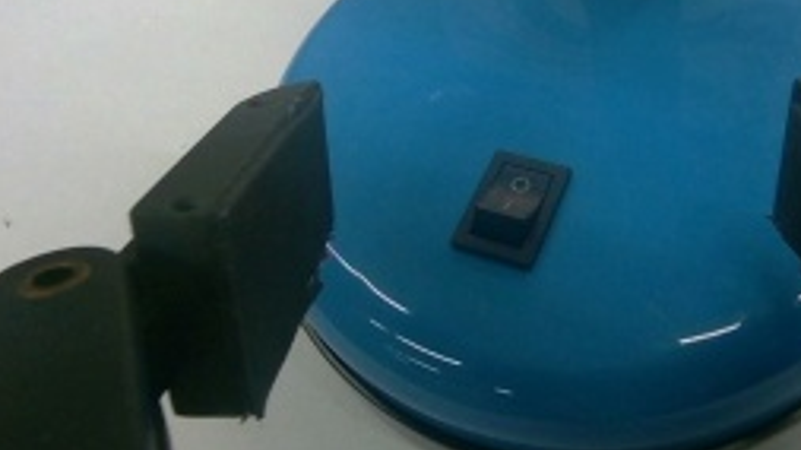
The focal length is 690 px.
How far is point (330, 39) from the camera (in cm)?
15.8
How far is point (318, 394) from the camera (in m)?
0.135
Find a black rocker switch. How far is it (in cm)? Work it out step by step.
Pixel: (508, 217)
Edges: (475, 193), (549, 223)
Apparent size = sqrt((549 - 475)^2 + (223 - 193)^2) = 80 px
True size: about 1.4 cm
Distance from the camera = focal length * true size / apparent size = 690 * 1.4 / 80 = 12.1 cm
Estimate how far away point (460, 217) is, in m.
0.124
